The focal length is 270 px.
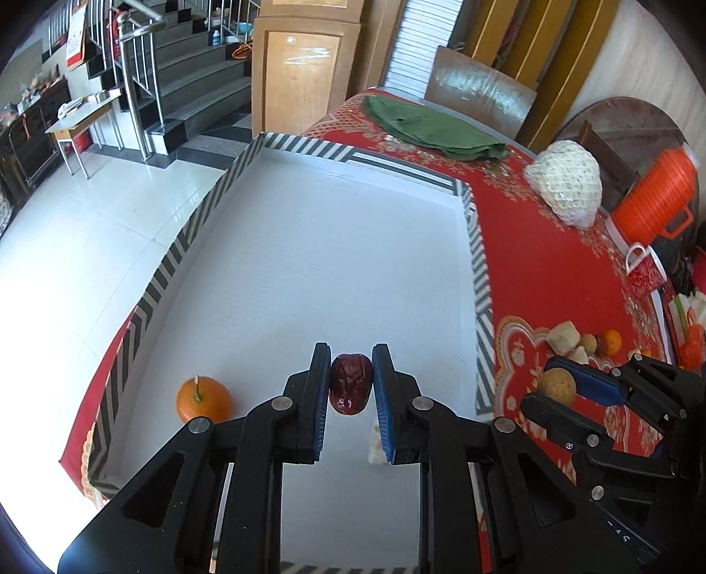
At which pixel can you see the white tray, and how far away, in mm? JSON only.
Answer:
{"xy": [336, 247], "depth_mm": 217}

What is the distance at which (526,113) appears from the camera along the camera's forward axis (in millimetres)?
672

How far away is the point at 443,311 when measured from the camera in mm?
206

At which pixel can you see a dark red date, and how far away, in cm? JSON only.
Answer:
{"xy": [351, 383], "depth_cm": 10.7}

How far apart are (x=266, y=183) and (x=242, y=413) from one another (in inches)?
7.88

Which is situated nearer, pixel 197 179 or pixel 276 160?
pixel 276 160

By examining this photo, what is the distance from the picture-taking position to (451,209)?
0.267 m

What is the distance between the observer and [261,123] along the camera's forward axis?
99.6cm

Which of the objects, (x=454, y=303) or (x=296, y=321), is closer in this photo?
(x=296, y=321)

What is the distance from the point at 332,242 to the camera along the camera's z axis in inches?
8.63

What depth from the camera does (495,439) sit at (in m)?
0.060

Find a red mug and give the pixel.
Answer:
(644, 276)

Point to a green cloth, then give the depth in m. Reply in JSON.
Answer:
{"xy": [430, 128], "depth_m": 0.356}

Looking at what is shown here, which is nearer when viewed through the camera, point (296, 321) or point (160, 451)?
point (160, 451)

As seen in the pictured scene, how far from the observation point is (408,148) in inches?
13.28

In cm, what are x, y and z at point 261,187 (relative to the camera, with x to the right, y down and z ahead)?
(-8.3, -9.5, 23.4)

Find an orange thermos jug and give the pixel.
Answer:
(653,194)

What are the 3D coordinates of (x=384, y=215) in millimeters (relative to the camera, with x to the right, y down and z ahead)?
(32, -68, 246)

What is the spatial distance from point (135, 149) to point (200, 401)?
2.235m

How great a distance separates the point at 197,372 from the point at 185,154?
1864 millimetres

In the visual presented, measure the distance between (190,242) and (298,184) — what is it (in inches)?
4.70

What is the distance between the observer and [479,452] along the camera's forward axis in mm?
64
